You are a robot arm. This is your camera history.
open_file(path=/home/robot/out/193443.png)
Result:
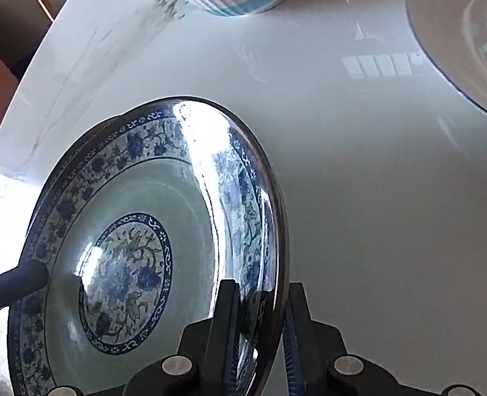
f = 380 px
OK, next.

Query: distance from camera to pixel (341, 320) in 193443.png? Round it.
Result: 16cm
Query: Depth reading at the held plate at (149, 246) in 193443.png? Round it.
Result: 18cm
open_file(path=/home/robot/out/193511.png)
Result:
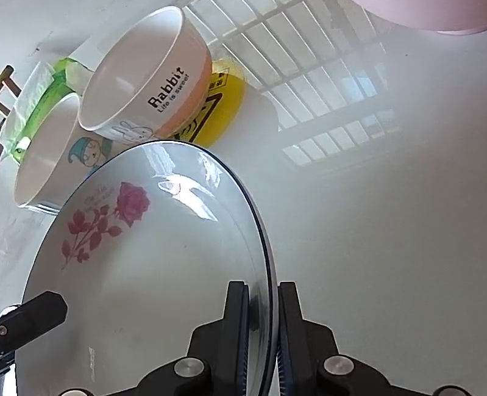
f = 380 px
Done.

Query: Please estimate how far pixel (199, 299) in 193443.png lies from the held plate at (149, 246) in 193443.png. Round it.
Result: 4cm
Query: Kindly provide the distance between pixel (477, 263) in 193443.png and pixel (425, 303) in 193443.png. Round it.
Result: 3cm
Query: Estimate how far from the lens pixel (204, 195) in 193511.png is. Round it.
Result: 16cm
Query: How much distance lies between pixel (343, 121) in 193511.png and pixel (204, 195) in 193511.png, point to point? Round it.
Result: 9cm
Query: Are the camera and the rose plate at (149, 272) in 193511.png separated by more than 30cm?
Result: no
